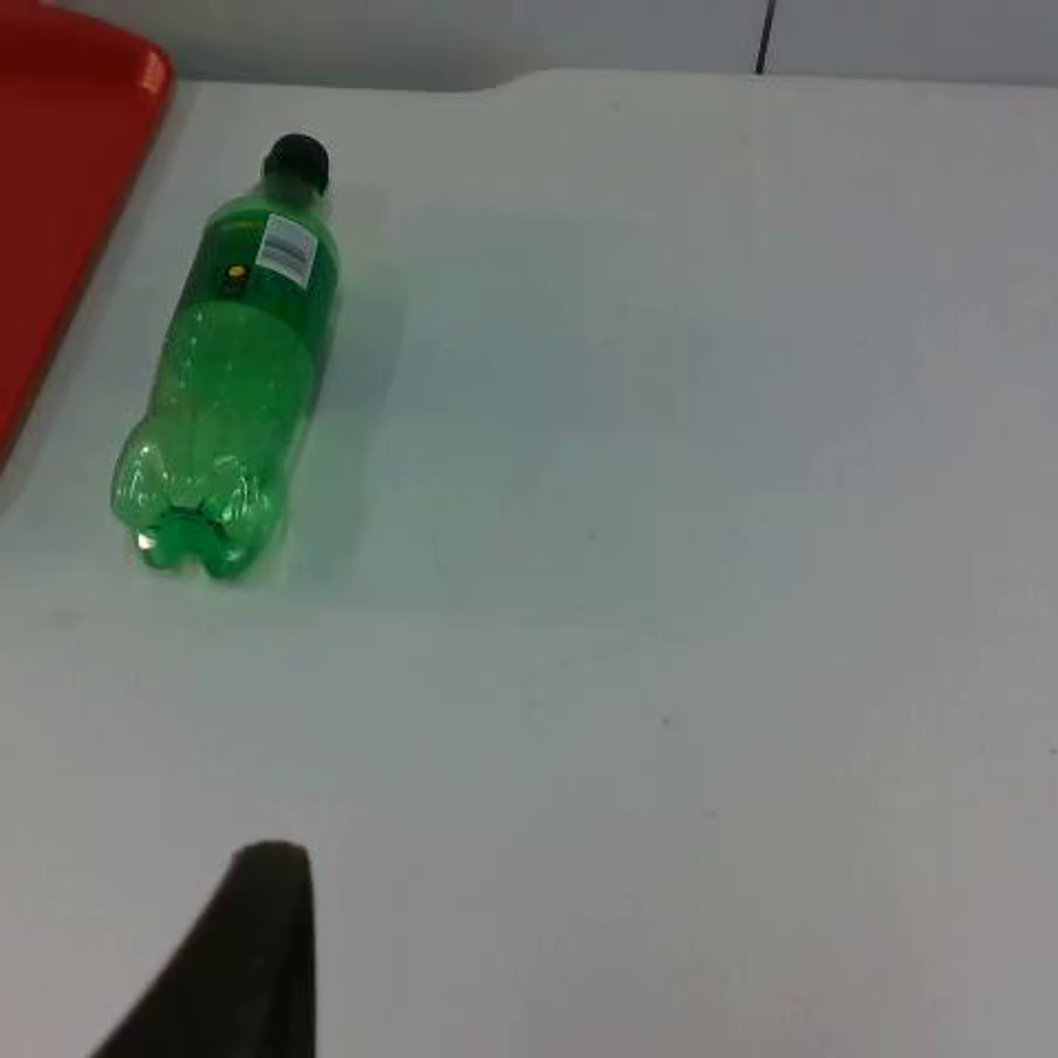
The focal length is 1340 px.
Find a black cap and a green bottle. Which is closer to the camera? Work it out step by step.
Black cap: at (296, 155), depth ≈ 62.3 cm
Green bottle: at (203, 463), depth ≈ 48.3 cm
Depths: 48.3 < 62.3
Answer: green bottle
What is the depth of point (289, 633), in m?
0.491
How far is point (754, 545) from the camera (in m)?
0.510
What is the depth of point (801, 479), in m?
0.531
